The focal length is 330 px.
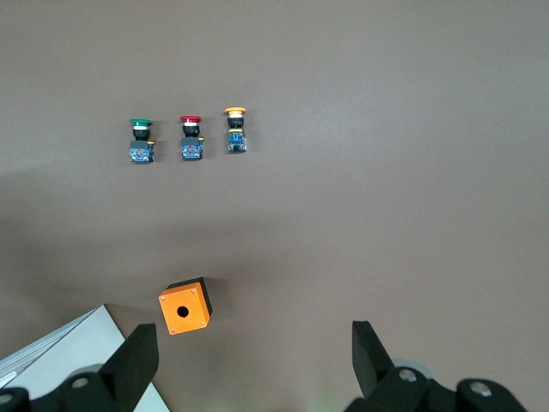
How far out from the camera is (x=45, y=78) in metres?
0.614

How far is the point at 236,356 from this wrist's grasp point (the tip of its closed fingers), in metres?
0.586

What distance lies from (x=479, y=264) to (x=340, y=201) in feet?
1.028

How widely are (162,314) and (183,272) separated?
0.100 meters

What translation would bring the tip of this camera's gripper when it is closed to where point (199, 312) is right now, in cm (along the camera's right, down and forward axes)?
(-13.1, 13.4, 44.6)

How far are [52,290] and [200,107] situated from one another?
1.552ft

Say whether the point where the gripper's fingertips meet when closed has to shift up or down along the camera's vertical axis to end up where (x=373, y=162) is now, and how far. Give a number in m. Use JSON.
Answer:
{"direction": "up", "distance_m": 0.146}

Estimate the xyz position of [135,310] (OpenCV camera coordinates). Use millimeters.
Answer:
(-286, 210, 673)

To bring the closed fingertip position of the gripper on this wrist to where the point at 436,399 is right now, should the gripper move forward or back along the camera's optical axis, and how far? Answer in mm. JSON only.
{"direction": "back", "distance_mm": 64}

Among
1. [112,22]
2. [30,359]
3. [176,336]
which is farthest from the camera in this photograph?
[176,336]

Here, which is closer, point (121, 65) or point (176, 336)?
point (121, 65)

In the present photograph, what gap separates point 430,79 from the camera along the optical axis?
61.9 cm

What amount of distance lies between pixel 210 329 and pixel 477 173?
0.615 metres

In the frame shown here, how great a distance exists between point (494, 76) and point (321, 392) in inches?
28.26

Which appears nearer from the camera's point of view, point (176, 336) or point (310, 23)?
point (310, 23)

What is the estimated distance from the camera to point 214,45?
24.02 inches

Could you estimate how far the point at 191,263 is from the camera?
0.662m

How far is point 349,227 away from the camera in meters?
0.655

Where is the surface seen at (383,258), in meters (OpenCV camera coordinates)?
(0.215, 0.103, 0.663)

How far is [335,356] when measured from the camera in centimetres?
68.9

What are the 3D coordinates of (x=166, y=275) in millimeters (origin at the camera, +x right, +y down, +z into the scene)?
(-220, 136, 665)

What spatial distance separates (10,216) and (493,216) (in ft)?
3.124

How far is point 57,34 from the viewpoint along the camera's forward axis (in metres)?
0.605

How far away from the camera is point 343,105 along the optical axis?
62.5 cm

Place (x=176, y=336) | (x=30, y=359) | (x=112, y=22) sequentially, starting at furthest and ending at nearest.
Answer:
(x=176, y=336) > (x=112, y=22) > (x=30, y=359)

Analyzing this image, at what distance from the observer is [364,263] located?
2.178ft
